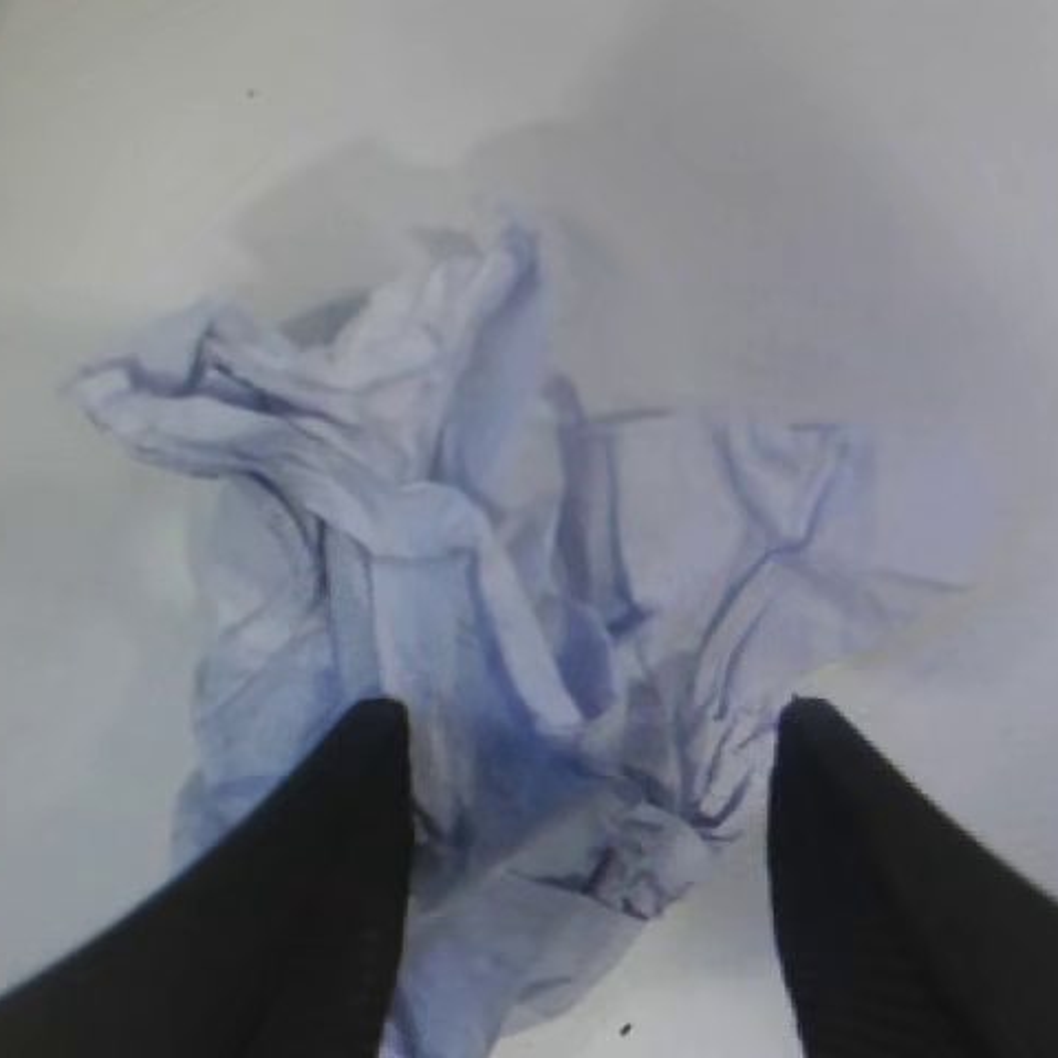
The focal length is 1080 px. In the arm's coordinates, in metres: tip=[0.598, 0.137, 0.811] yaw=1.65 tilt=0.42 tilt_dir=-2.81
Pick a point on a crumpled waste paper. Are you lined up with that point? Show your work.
Crumpled waste paper: pixel (508, 554)
Going straight down, the gripper lands at: (596, 766)
Gap right in the picture ≈ -0.011 m
Gap up in the picture ≈ 0.024 m
Picture right, in the arm's axes = (cos(yaw), sin(yaw)) = (cos(1.65), sin(1.65)) = (-0.079, 0.997)
Picture up, in the arm's axes = (-sin(yaw), cos(yaw)) = (-0.997, -0.079)
Move = gap right * picture right + gap up * picture up = -0.011 * (-0.079, 0.997) + 0.024 * (-0.997, -0.079) = (-0.023, -0.013) m
Goal = tip + move = (0.598, 0.137) + (-0.023, -0.013) = (0.575, 0.124) m
Length of the move = sqrt((-0.023)^2 + (-0.013)^2) = 0.026 m
Lined up (within 0.02 m)? 0.026 >= 0.02, so no
